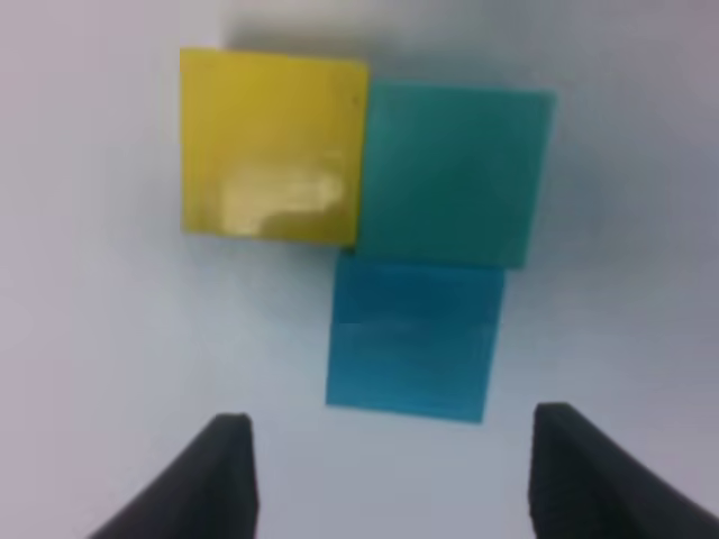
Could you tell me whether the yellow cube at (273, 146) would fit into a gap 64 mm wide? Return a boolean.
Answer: True
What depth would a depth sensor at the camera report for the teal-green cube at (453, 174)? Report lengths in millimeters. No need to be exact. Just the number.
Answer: 148
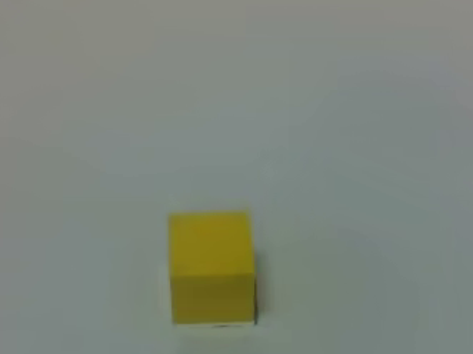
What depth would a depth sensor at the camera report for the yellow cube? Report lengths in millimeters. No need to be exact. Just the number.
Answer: 408
